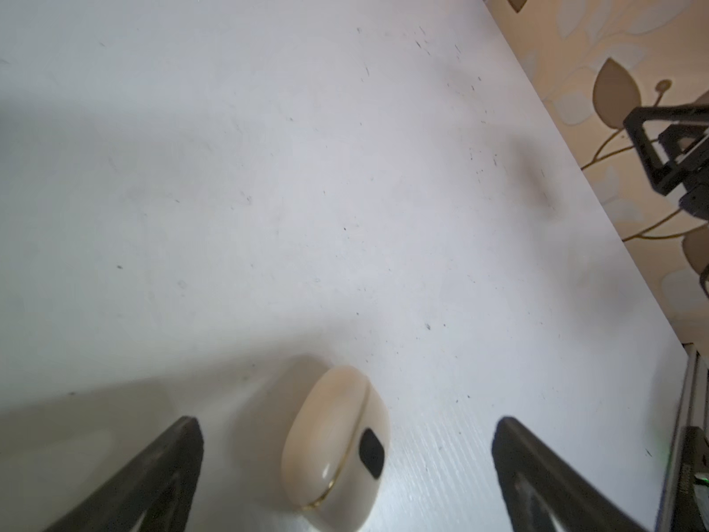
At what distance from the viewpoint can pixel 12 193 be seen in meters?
0.105

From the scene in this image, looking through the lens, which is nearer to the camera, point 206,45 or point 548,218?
point 206,45

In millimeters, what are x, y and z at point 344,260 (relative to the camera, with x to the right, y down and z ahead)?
(-6, -3, 173)

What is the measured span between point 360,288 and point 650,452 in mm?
339

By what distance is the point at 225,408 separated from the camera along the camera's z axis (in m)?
0.118

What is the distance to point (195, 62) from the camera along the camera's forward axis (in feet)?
0.553

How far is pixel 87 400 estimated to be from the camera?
98 mm

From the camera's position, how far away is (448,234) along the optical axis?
23.9 cm

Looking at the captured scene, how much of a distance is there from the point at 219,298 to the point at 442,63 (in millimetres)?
372

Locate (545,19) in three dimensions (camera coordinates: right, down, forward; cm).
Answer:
(35.8, -43.2, 56.3)

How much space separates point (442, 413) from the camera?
173 millimetres

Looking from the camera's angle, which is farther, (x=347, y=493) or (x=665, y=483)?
(x=665, y=483)

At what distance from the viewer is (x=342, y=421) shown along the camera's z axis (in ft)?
0.358

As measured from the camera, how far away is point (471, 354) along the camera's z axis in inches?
8.00

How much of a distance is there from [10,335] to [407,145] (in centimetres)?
25.2

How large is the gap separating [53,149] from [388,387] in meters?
0.179

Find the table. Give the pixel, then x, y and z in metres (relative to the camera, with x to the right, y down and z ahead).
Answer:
(247, 184), at (-0.057, -0.040, 0.157)

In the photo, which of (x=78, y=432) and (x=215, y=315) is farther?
(x=215, y=315)
